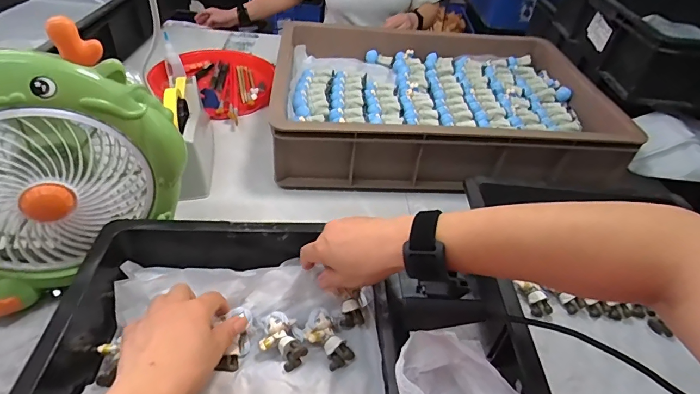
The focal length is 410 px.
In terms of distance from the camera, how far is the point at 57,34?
344 millimetres

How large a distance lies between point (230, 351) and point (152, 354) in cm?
10.9

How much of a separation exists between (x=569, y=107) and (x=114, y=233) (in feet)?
2.259

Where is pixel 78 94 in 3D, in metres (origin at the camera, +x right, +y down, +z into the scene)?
(-0.240, -0.091, 0.362)

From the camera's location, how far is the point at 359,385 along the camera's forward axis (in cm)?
39.0

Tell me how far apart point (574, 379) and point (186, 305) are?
0.389 meters

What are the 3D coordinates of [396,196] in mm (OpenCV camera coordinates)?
(73, -1, 635)

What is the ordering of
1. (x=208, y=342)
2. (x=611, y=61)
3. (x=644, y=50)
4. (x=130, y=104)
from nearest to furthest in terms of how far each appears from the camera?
(x=208, y=342) → (x=130, y=104) → (x=644, y=50) → (x=611, y=61)

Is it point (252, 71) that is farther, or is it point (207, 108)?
point (252, 71)

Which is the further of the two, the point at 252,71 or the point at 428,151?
the point at 252,71

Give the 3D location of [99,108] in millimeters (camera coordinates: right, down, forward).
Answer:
(-229, -82, 375)

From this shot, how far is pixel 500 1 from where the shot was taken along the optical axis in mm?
1433

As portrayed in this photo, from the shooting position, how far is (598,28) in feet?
2.196

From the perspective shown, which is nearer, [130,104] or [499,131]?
[130,104]

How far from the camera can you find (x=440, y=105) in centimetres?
69.2

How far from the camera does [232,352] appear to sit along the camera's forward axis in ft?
1.310

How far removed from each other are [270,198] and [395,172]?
0.194m

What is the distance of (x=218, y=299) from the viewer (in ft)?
1.290

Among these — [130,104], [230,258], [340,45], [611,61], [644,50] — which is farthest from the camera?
[340,45]

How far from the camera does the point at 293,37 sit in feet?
2.627

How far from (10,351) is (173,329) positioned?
0.214 m

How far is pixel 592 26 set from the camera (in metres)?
0.682

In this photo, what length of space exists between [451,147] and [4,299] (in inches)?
21.51
